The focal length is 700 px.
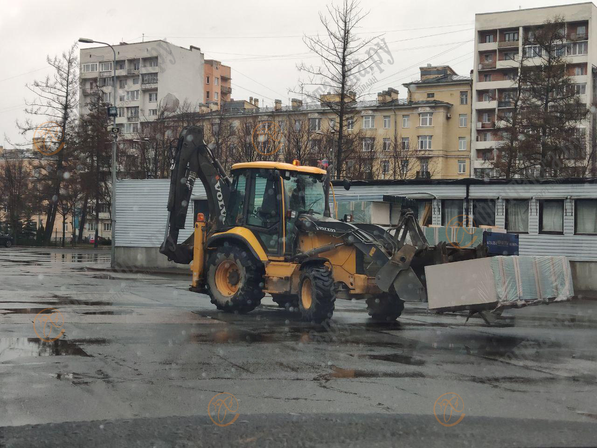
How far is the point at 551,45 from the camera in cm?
4369

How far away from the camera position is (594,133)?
57.0 metres

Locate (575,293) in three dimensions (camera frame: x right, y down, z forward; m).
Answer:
(10.33, 2.58, 26.19)

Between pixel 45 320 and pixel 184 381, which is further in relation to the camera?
pixel 45 320

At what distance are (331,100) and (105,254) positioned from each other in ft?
73.5

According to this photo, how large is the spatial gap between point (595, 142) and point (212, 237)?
46935 millimetres

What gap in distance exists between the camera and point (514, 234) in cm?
2653

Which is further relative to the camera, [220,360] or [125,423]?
[220,360]

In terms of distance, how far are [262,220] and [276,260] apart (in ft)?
3.21

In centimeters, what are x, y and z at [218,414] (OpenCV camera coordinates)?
(-74, 177, 654)

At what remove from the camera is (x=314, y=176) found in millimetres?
14969

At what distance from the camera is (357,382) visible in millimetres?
8047

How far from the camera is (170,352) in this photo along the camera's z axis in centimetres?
962

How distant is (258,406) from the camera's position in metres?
6.88

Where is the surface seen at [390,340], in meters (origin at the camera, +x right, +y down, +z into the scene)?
(1.50, 1.90, 11.41)

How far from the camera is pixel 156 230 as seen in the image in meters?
35.1

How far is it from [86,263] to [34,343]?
28.4 m

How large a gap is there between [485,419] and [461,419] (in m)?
0.22

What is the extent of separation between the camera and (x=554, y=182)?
28266 mm

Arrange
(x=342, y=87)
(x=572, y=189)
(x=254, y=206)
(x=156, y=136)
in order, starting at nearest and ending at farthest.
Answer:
(x=254, y=206), (x=572, y=189), (x=342, y=87), (x=156, y=136)

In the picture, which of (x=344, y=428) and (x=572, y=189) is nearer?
(x=344, y=428)

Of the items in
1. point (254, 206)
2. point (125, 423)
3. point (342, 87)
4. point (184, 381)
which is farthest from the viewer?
point (342, 87)

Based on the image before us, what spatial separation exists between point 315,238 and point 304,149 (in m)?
38.7
